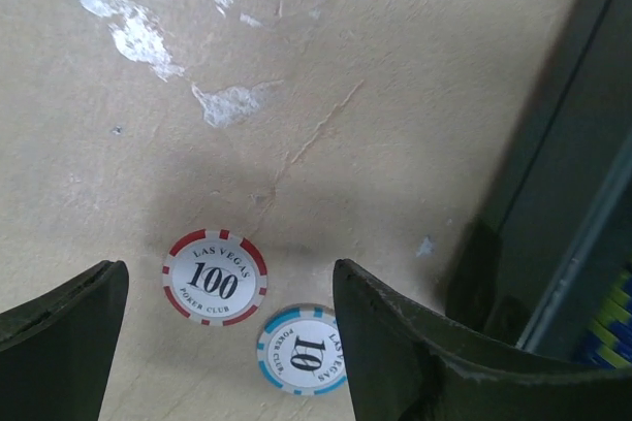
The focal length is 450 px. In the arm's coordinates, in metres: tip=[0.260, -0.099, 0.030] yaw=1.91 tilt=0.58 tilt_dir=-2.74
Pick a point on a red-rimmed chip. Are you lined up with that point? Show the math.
Red-rimmed chip: at (216, 265)
Where the gripper would land: (231, 251)
Offset right in the picture ≈ -0.005 m
Offset up in the picture ≈ -0.006 m
Picture right, in the arm's axes = (cos(yaw), sin(yaw)) = (cos(1.91), sin(1.91)) = (-0.333, 0.943)
Picture up, in the arm's axes = (-sin(yaw), cos(yaw)) = (-0.943, -0.333)
Move = offset right * picture right + offset up * picture up = -0.005 * (-0.333, 0.943) + (-0.006) * (-0.943, -0.333) = (0.007, -0.003) m
Goal = tip + move = (0.260, -0.099) + (0.007, -0.003) = (0.267, -0.102) m
Distance to move = sqrt(0.007^2 + (-0.003)^2) = 0.008 m
Lined up (within 0.02 m)? 0.008 < 0.02, so yes
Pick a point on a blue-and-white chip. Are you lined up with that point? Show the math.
Blue-and-white chip: at (301, 361)
Where the gripper would land: (231, 251)
Offset right in the picture ≈ 0.028 m
Offset up in the picture ≈ -0.047 m
Picture right, in the arm's axes = (cos(yaw), sin(yaw)) = (cos(1.91), sin(1.91)) = (-0.333, 0.943)
Picture up, in the arm's axes = (-sin(yaw), cos(yaw)) = (-0.943, -0.333)
Move = offset right * picture right + offset up * picture up = 0.028 * (-0.333, 0.943) + (-0.047) * (-0.943, -0.333) = (0.035, 0.042) m
Goal = tip + move = (0.260, -0.099) + (0.035, 0.042) = (0.295, -0.057) m
Distance to move = sqrt(0.035^2 + 0.042^2) = 0.055 m
Lined up (within 0.02 m)? 0.055 >= 0.02, so no
